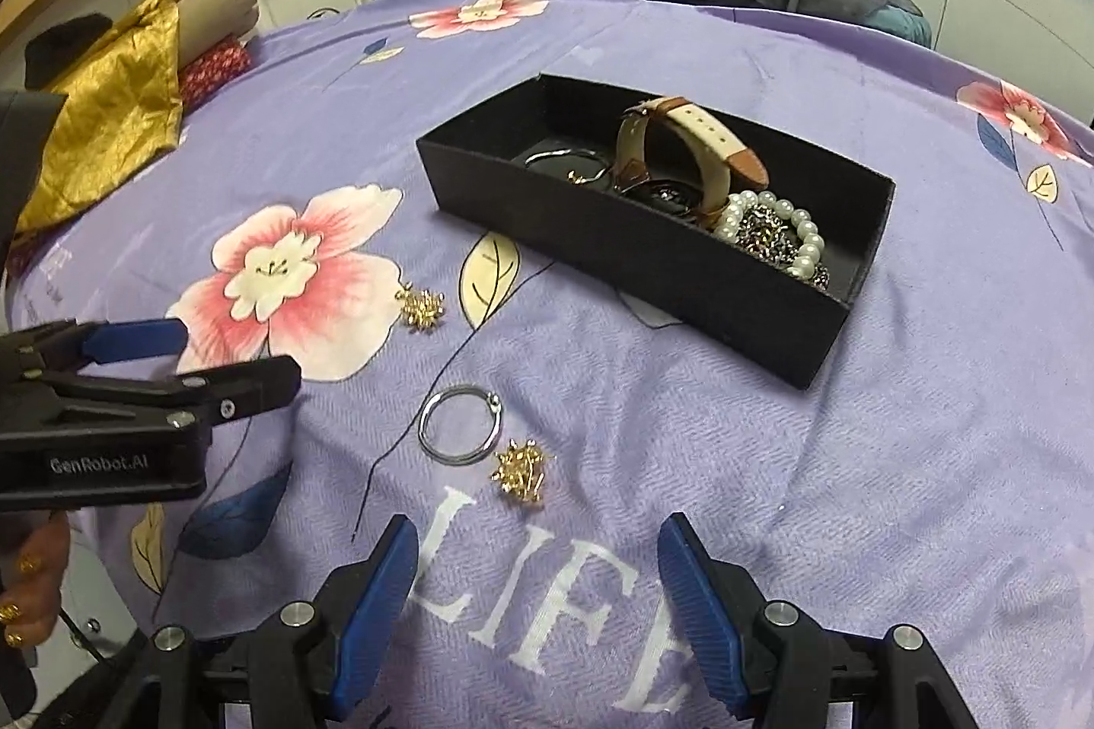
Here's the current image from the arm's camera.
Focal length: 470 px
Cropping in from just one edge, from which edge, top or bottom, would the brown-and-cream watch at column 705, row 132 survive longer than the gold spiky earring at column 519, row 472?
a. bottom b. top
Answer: a
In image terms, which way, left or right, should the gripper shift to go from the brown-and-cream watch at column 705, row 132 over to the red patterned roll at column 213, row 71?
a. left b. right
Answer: a
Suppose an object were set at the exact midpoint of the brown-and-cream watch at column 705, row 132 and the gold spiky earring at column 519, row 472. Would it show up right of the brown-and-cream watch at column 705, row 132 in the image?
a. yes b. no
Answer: b
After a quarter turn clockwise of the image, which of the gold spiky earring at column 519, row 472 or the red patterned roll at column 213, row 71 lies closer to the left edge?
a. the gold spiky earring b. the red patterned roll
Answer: a
